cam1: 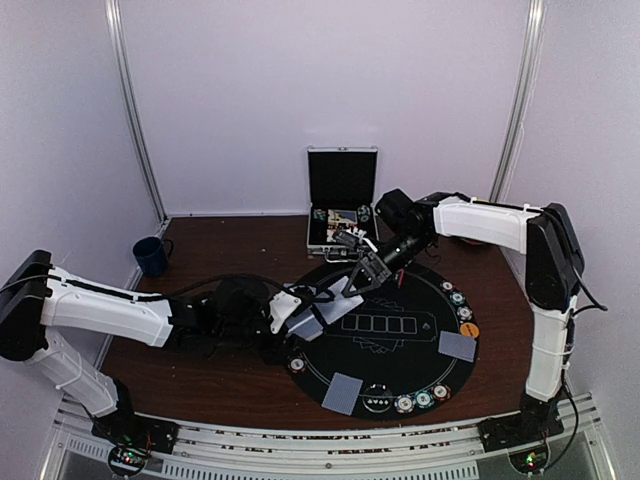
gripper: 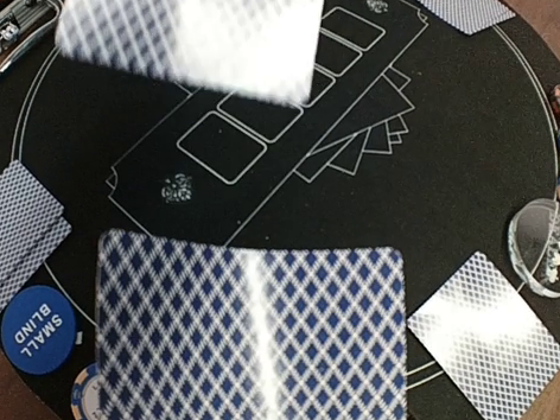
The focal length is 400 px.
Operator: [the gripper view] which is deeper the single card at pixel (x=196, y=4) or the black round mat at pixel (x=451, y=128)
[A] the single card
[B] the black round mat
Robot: B
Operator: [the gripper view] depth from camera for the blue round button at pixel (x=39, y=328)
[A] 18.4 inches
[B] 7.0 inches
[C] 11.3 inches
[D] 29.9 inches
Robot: B
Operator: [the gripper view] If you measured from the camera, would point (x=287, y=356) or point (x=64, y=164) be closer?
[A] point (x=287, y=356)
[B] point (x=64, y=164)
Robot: A
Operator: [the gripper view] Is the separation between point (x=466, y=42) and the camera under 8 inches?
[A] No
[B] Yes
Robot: A
